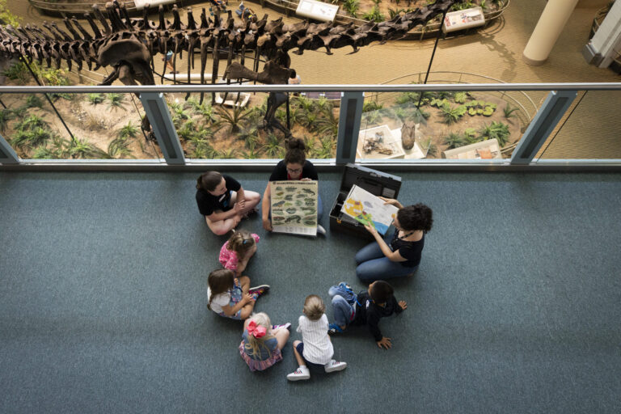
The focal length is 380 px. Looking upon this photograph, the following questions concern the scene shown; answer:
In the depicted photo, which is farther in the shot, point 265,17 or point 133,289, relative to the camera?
point 265,17

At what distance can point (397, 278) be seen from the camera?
3424 millimetres

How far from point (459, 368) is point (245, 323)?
169cm

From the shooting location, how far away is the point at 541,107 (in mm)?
3613

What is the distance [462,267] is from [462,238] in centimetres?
32

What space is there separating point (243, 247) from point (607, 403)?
293cm

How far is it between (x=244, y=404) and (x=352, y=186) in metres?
2.07

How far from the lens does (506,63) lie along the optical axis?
8273 millimetres

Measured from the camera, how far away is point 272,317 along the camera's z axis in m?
3.21

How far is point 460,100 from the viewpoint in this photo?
3.65 meters

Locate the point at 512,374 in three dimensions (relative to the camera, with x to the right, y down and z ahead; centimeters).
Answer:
(154, 128, 293)

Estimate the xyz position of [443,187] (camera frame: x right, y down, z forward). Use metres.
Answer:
(1.40, -0.20, 4.04)

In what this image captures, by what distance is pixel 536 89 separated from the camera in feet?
11.3

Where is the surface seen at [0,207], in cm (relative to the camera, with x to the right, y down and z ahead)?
(-320, 0, 397)

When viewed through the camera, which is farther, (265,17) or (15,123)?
(265,17)

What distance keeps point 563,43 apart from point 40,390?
1083 centimetres

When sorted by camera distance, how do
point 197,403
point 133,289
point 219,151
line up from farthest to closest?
point 219,151
point 133,289
point 197,403

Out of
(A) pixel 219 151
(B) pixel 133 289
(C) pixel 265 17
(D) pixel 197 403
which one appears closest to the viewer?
(D) pixel 197 403

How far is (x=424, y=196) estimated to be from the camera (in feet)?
13.0

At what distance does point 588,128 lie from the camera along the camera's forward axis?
12.4 feet

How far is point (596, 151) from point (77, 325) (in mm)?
5228

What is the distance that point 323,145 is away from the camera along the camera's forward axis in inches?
161

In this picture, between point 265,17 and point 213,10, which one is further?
point 213,10
